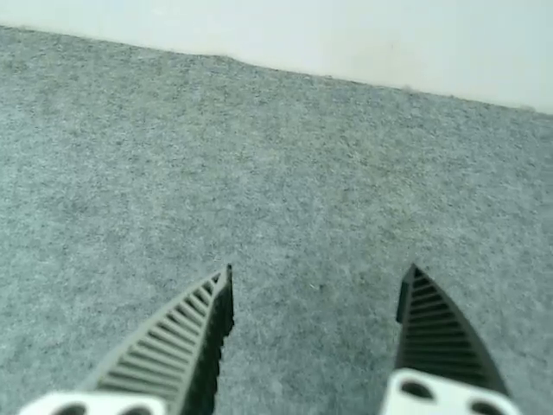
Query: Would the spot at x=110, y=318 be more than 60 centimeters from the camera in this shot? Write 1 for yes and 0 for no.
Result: 0
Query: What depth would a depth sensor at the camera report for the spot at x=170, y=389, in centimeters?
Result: 7.9
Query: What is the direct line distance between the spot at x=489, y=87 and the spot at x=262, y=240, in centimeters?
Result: 27.6
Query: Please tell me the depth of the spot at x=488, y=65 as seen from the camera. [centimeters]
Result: 36.2
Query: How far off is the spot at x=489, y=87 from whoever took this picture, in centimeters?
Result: 37.7
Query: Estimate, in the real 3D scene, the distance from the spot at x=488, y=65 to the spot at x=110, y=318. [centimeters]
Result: 37.9
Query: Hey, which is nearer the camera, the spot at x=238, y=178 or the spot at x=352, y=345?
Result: spot at x=352, y=345
